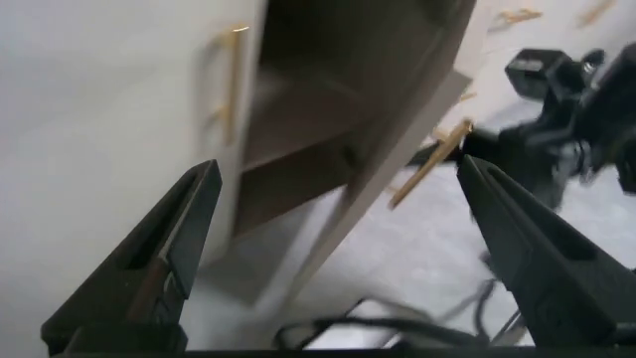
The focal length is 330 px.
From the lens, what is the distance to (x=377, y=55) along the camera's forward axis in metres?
0.639

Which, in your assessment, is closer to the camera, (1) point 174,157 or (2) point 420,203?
(1) point 174,157

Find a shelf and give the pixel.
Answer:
(295, 146)

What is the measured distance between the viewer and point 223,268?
2.777 ft

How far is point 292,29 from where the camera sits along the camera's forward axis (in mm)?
741

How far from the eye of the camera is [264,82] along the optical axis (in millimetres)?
651

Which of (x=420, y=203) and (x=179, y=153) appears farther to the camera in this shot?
(x=420, y=203)

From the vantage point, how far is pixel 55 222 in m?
0.454

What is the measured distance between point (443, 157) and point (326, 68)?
491 mm

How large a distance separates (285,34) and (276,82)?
0.148 m

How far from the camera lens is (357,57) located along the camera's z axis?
0.680 m

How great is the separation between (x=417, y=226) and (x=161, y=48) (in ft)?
3.218

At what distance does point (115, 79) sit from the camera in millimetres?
345

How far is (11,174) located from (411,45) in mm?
600

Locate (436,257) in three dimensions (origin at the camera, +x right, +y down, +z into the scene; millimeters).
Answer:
(407, 250, 1099)

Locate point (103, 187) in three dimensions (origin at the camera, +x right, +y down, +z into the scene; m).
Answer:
(-0.308, 0.005, 0.464)

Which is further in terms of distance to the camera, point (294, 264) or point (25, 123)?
point (294, 264)

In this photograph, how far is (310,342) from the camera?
23.49 inches
